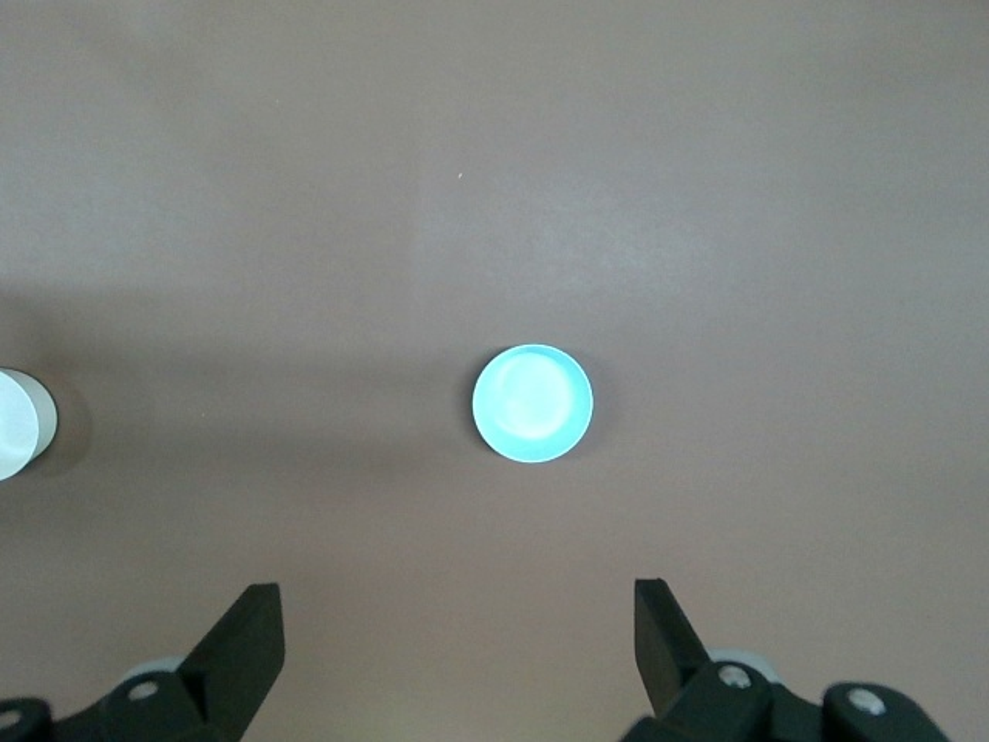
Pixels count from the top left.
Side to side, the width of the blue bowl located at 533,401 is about 125 mm.
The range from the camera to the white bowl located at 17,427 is 576 mm.
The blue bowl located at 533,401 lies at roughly 624 mm from the camera.
